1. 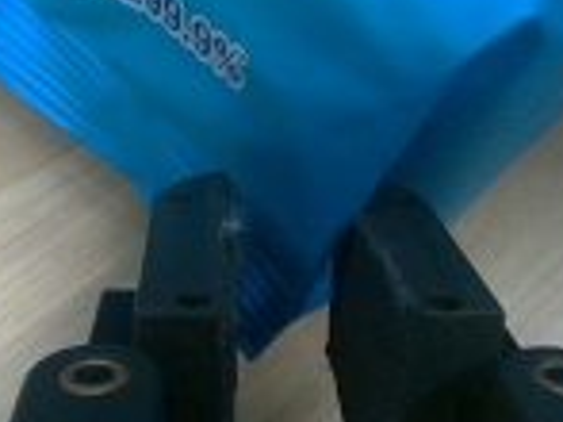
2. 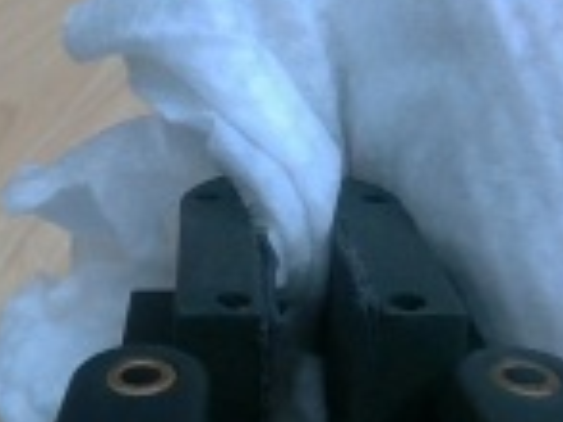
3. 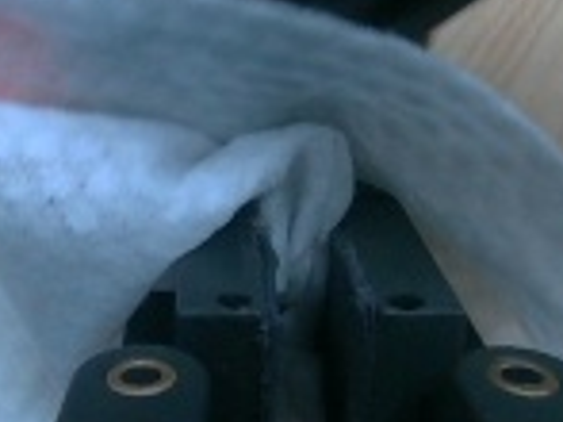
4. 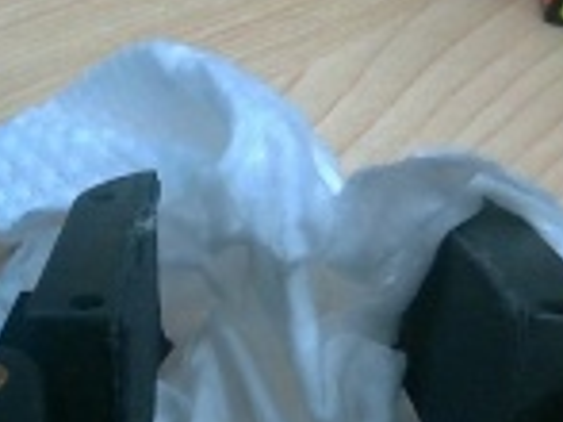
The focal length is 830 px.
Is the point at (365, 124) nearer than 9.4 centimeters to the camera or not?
nope
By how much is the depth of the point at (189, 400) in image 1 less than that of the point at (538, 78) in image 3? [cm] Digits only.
15.6
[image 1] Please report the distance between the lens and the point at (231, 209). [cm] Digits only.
9.3
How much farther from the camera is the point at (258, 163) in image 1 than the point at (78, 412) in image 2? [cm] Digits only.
3.0
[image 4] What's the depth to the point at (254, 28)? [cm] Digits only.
18.7
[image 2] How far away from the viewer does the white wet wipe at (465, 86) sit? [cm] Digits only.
8.7
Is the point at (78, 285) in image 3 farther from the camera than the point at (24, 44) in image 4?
nope
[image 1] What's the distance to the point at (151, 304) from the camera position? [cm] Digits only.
7.6
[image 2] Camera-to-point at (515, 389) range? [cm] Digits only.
7.1
